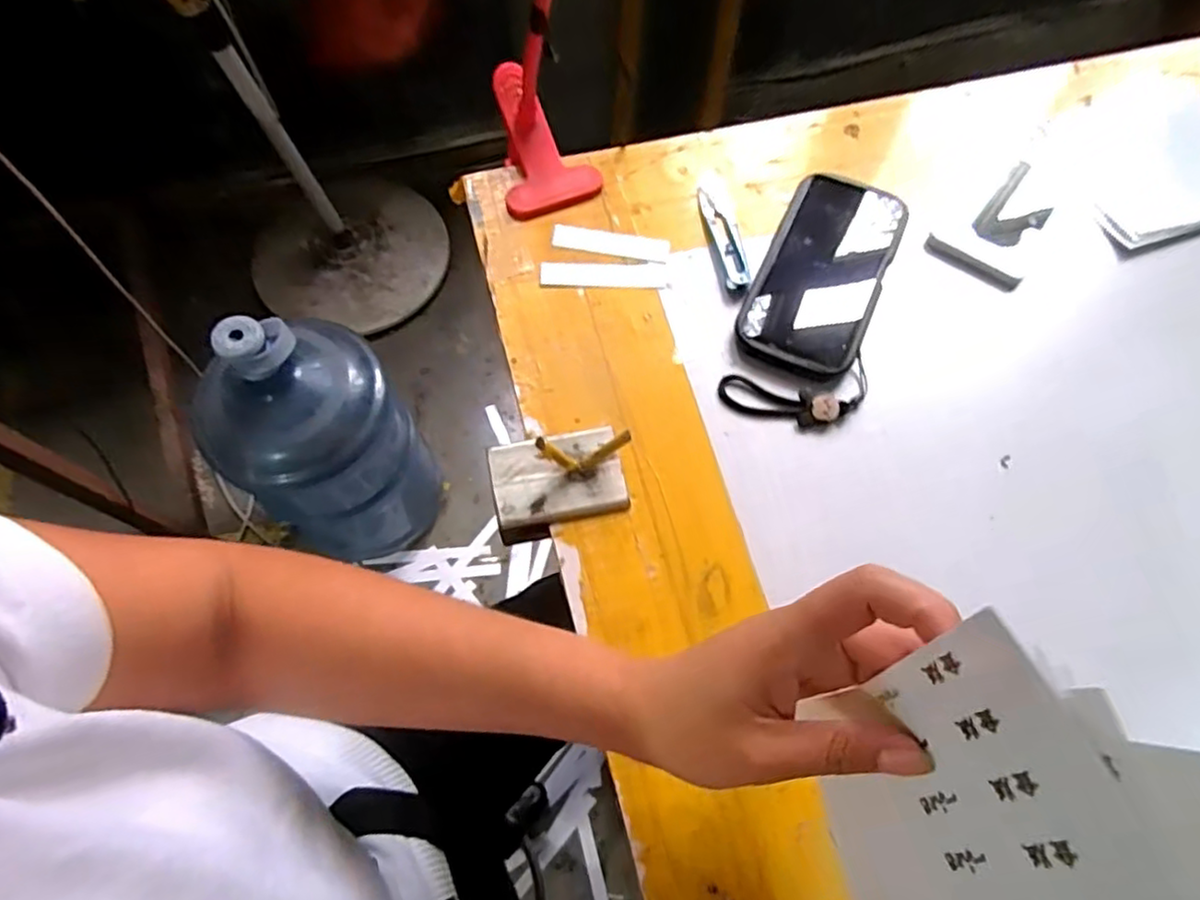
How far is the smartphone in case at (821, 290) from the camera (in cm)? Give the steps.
Edges: (855, 182), (787, 372)
Real size: about 14.2 cm
Size in pixels = sqrt((855 - 787)^2 + (372 - 182)^2) = 202 px
Focal length: about 650 px
Depth = focal length * real size / size in pixels = 650 * 14.2 / 202 = 45.7 cm
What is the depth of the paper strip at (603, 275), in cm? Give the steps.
Edges: (539, 274), (668, 275)
Real size: about 9.1 cm
Size in pixels = sqrt((668 - 539)^2 + (275 - 274)^2) = 129 px
Depth = focal length * real size / size in pixels = 650 * 9.1 / 129 = 45.9 cm
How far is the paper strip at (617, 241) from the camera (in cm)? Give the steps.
Edges: (552, 234), (670, 254)
Real size: about 8.7 cm
Size in pixels = sqrt((670 - 552)^2 + (254 - 234)^2) = 120 px
Depth = focal length * real size / size in pixels = 650 * 8.7 / 120 = 47.1 cm
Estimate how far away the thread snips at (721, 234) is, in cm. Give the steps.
Edges: (704, 185), (737, 295)
Real size: about 8.4 cm
Size in pixels = sqrt((737 - 704)^2 + (295 - 185)^2) = 115 px
Depth = focal length * real size / size in pixels = 650 * 8.4 / 115 = 47.5 cm
